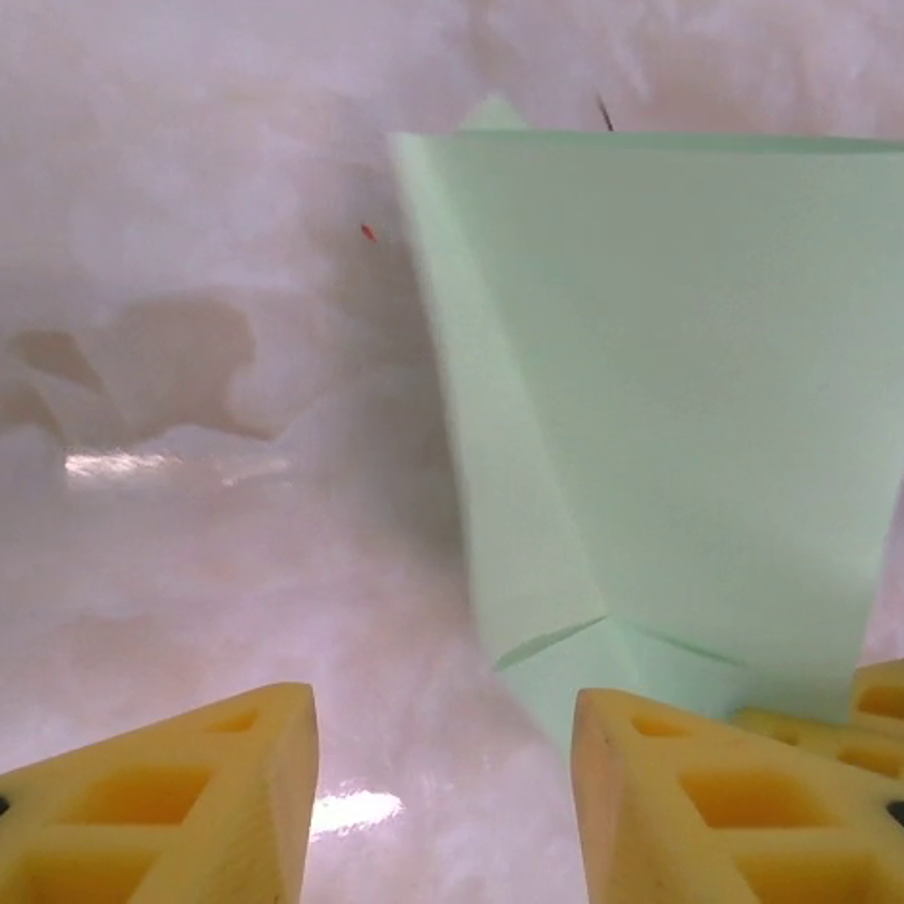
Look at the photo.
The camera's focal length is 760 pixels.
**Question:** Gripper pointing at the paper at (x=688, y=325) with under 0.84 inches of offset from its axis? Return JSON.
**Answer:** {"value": false}

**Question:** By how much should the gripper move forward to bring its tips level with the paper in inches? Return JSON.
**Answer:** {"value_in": 1.9}

